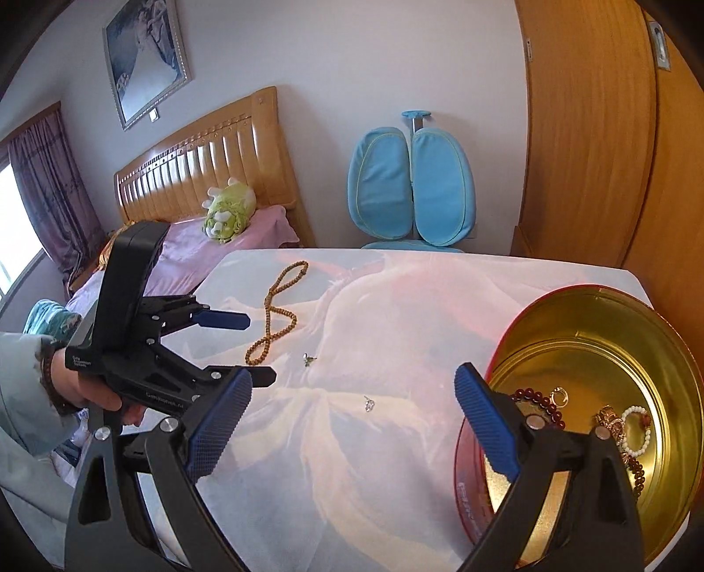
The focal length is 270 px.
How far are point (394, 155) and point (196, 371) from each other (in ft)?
2.77

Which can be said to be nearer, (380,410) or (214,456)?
(214,456)

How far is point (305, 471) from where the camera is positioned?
0.20 meters

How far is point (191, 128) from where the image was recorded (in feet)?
3.56

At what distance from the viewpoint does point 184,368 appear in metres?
0.15

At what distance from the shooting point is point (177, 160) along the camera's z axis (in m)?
1.22

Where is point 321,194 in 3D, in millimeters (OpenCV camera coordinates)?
(-168, -489, 1280)

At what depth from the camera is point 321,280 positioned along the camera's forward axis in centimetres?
39.0

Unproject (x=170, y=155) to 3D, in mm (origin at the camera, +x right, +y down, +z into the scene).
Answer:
(-1136, -837, 1205)

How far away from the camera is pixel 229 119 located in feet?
3.33

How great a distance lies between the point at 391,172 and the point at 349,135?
389 millimetres

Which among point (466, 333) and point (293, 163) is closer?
point (466, 333)

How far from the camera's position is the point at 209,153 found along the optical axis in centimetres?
114.6

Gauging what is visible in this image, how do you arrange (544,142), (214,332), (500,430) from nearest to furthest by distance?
(500,430) → (214,332) → (544,142)

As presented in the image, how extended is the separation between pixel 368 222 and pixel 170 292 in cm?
81.3

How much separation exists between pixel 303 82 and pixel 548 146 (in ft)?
3.31

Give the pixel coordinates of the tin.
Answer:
[585,343]

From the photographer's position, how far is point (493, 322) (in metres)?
0.28

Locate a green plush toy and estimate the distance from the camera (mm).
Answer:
[227,211], 967 mm

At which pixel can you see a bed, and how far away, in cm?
[211,176], 122.0 cm
